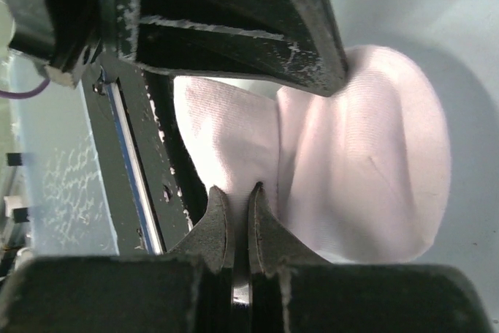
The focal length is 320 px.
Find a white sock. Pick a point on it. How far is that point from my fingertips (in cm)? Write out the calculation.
Where the fingertips would meet: pixel (243, 193), depth: about 14.9 cm
White sock: pixel (358, 142), depth: about 11.9 cm
Ahead = object depth - fingertip depth = 11.9 - 14.9 = -3.0 cm
Right of the fingertips: about 4.4 cm
Down from the fingertips: about -2.3 cm
Straight-line distance = sqrt(ahead^2 + right^2 + down^2) = sqrt((-3.0)^2 + 4.4^2 + (-2.3)^2) = 5.8 cm
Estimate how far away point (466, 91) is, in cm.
10.3
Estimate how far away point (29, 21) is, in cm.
7.6
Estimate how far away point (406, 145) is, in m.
0.112
